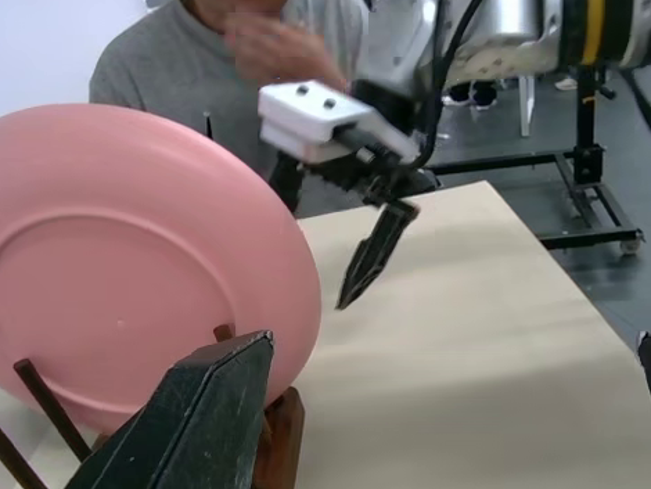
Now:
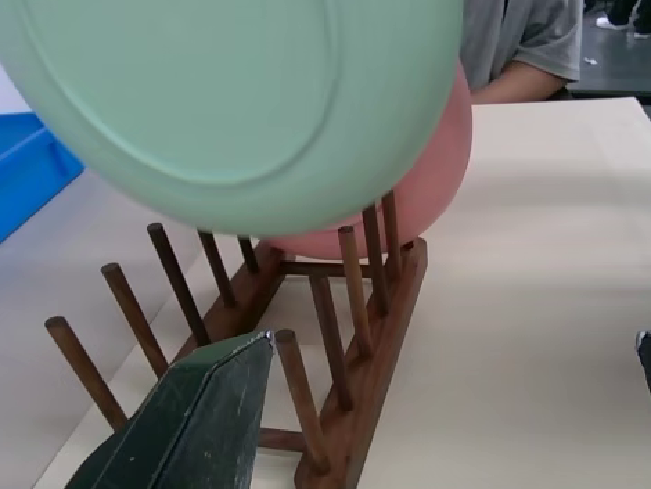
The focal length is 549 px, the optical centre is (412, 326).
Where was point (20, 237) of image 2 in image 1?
out of view
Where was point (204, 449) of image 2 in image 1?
on the gripper
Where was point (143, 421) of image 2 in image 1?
on the gripper
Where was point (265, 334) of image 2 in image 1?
on the gripper
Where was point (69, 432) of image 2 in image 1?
out of view
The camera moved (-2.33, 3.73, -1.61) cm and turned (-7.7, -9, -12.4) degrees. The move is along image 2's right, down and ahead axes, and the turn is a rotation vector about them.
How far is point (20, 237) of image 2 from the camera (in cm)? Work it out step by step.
In image 1: out of view, so can't triangulate
Depth ≈ 45.5 cm
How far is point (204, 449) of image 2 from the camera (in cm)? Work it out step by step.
In image 1: it moves with the camera, so can't triangulate
Depth ≈ 7.0 cm
